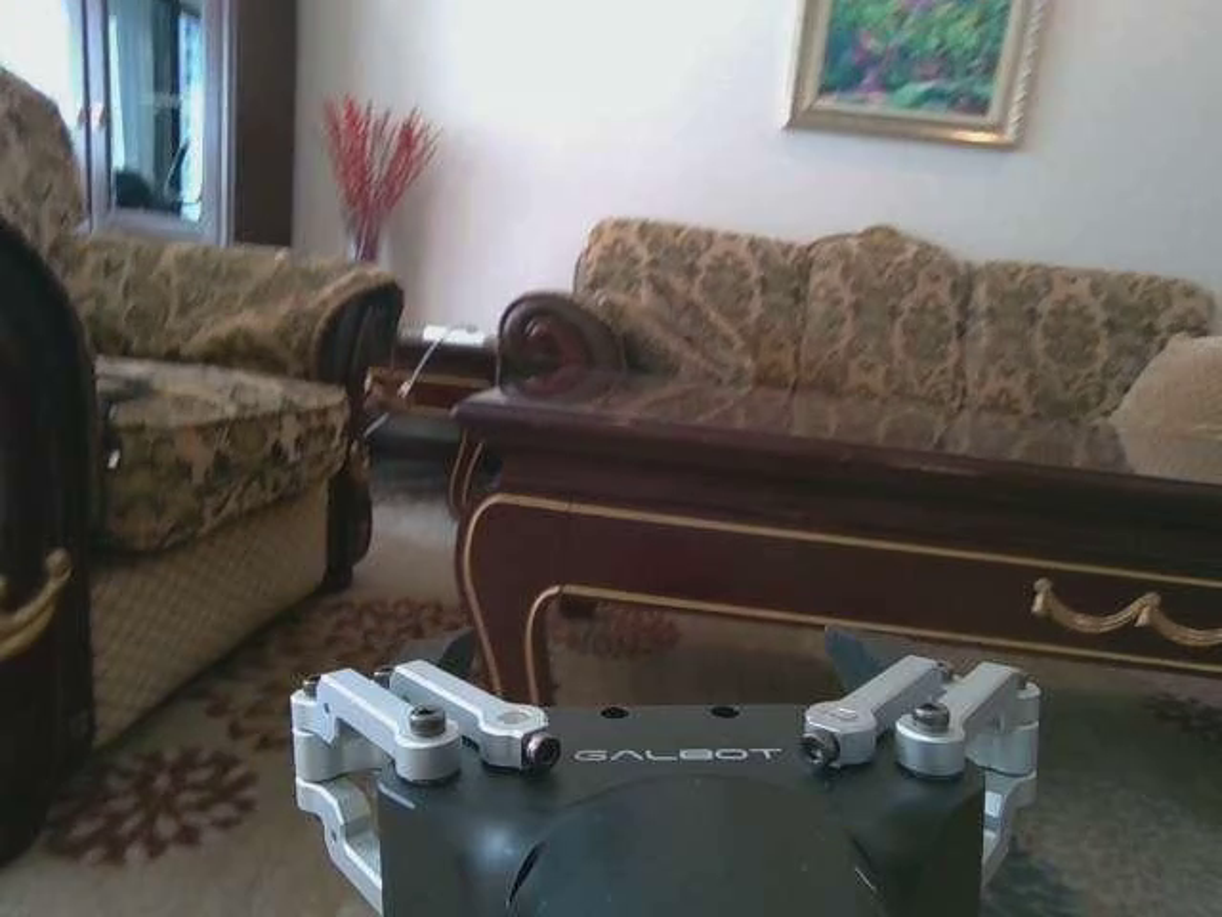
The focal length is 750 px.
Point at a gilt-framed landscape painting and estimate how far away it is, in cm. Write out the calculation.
Location: (909, 67)
Edges: (799, 52), (1031, 74)
Apparent span = √((1031 - 799)² + (74 - 52)²) = 233 px
Actual span ≈ 77.0 cm
Depth = focal length × actual span / apparent span = 750 × 77.0 / 233 = 247.9 cm
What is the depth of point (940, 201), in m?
2.574
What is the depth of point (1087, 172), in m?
2.521
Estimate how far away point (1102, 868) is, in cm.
91.4
